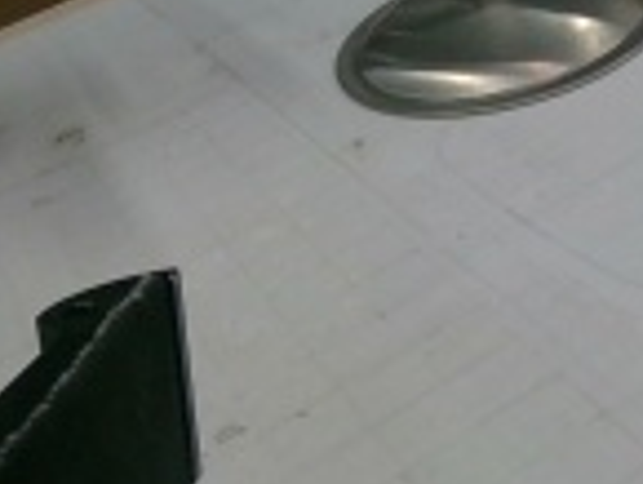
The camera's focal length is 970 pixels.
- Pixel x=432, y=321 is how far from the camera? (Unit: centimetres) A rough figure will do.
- Close to 28cm.
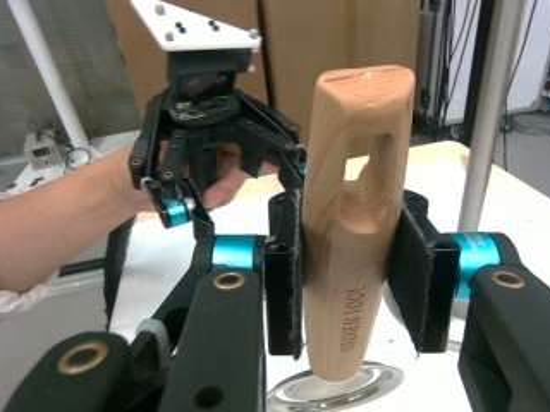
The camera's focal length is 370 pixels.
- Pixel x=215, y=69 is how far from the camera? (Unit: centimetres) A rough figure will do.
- Close to 27cm.
